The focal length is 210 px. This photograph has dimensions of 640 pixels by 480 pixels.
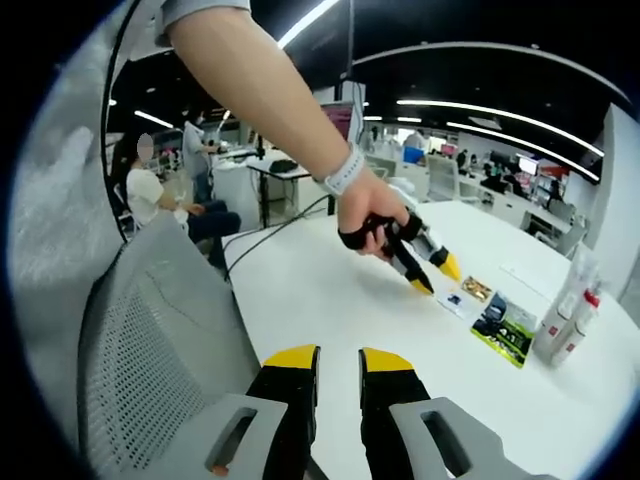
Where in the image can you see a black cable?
(264, 239)

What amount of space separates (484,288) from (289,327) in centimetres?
37.9

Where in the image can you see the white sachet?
(455, 300)

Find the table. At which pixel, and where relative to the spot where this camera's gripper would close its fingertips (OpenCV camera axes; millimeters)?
(330, 300), offset (-15, 20, 188)

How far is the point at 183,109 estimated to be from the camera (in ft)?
10.114

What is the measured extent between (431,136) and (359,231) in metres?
5.630

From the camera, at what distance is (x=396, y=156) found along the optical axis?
9.437 feet

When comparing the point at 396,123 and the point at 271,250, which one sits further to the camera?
the point at 396,123

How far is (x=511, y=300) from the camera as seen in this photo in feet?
1.026

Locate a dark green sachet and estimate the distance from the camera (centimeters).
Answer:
[505, 328], 24.9 centimeters

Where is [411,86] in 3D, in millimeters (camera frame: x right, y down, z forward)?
(1709, -3590, 3348)

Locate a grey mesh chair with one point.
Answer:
(150, 371)

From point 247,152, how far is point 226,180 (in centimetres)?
32.6

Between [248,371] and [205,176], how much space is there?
5.877ft

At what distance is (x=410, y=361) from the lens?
8.76 inches

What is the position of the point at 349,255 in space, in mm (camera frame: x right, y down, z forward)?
(34, 10, 434)

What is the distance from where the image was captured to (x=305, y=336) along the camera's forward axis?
0.253 m

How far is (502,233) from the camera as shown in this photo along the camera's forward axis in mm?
660

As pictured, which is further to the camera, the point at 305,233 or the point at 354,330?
the point at 305,233

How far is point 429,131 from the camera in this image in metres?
4.390

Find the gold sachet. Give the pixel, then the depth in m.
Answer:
(477, 288), 0.351 m

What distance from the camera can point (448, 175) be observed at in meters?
1.643

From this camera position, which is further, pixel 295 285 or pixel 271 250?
pixel 271 250
